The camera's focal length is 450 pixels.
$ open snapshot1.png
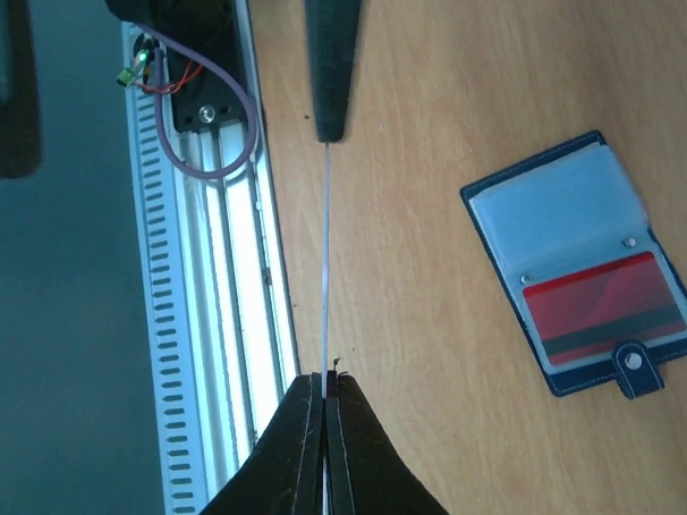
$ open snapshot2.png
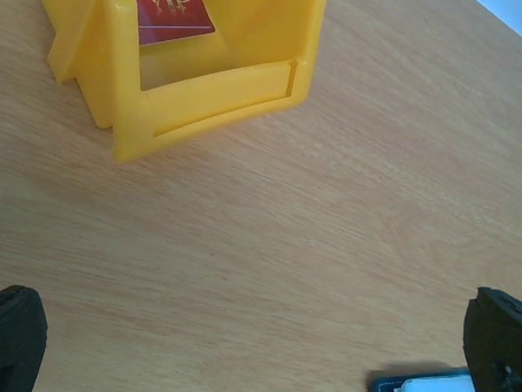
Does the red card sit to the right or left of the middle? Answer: left
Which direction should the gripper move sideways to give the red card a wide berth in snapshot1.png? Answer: left
